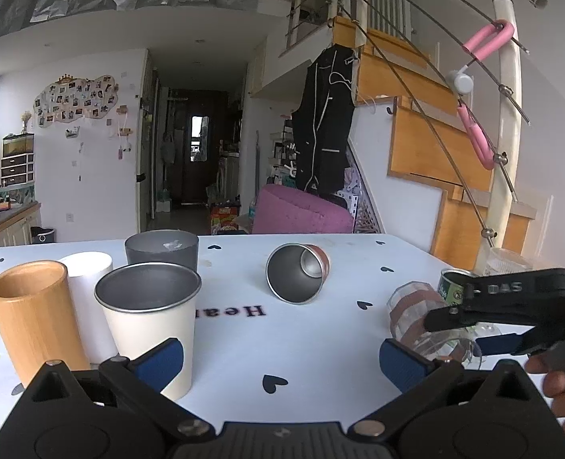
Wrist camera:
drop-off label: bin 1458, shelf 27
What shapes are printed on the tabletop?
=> Small dark hearts
Which lies at the greater depth: the point at (x=181, y=114) or the wooden cup at (x=33, y=320)?
=> The point at (x=181, y=114)
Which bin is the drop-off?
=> The drop-off is bin 1458.
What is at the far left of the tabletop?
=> It is an orange-brown, wood-coloured cup.
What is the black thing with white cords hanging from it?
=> A vest or similar garment
Give the 3D distance separating the point at (x=181, y=114) and the wooden cup at (x=33, y=320).
=> 4.74 meters
